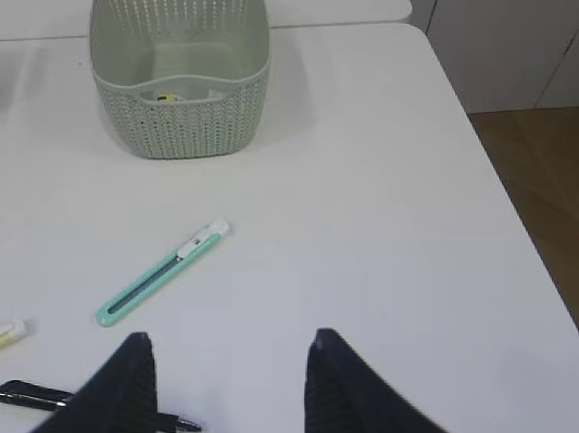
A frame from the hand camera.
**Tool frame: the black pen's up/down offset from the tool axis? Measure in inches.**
6.6 inches down

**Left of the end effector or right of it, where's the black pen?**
left

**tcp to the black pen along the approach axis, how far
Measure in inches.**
approx. 7.2 inches

